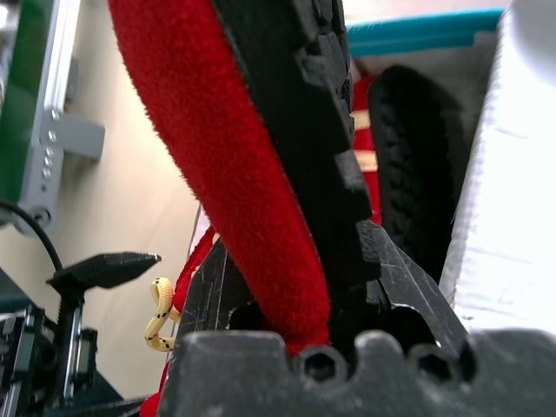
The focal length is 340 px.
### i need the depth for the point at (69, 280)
22.0cm.

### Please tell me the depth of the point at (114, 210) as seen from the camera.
37.5cm.

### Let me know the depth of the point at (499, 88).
14.5cm.

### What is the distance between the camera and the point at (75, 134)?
37.6cm.

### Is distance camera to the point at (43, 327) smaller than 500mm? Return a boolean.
True

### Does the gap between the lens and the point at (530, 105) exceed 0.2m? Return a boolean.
False

